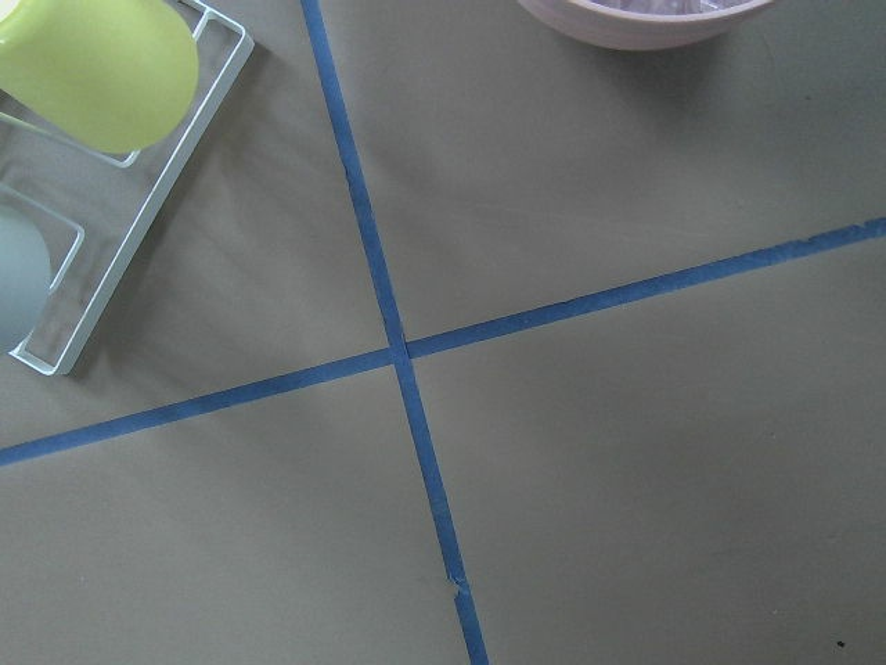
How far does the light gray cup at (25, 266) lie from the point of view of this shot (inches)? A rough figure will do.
12

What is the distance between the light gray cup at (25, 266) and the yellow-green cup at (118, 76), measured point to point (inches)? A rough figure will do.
4

